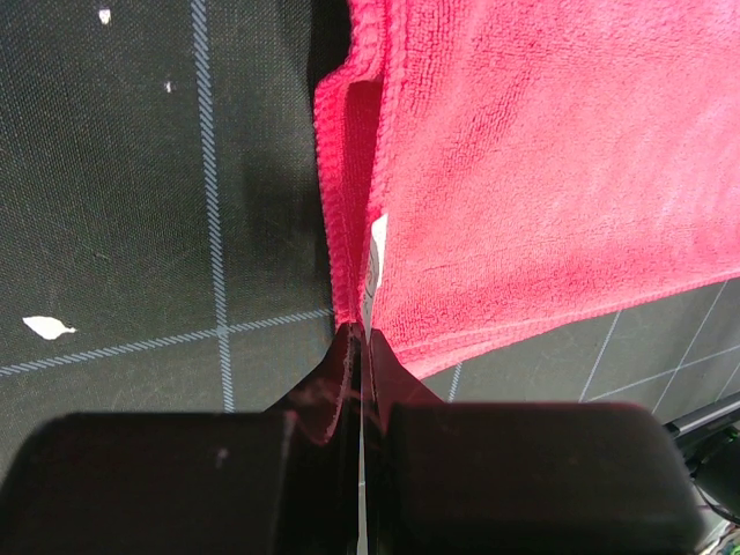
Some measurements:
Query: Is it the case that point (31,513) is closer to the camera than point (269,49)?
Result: yes
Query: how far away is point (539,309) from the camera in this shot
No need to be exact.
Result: around 20 centimeters
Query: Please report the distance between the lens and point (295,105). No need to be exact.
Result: around 12 centimeters
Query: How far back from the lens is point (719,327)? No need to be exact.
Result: around 33 centimeters
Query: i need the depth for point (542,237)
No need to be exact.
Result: around 19 centimeters
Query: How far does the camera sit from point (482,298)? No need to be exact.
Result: around 18 centimeters
